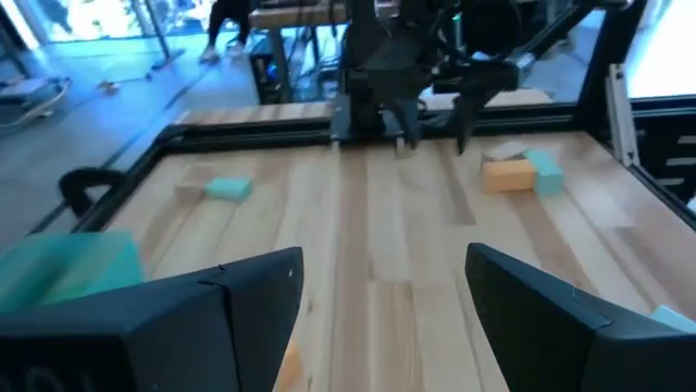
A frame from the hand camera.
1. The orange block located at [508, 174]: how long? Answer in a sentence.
The real-world length of the orange block located at [508, 174] comes to approximately 6.5 cm.
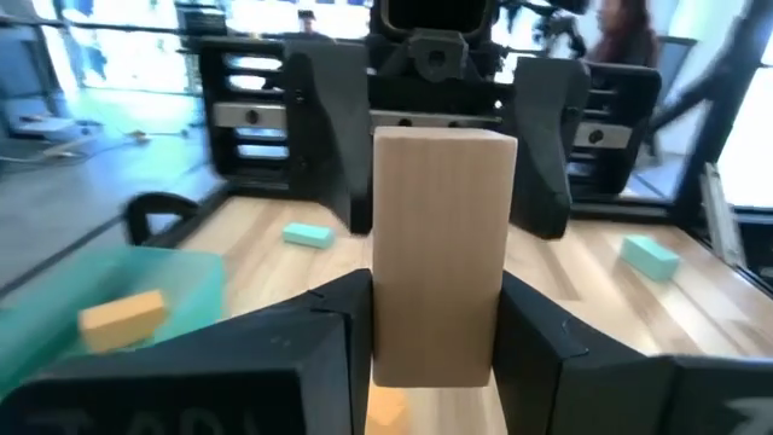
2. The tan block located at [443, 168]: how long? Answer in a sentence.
The real-world length of the tan block located at [443, 168] comes to approximately 6.2 cm.
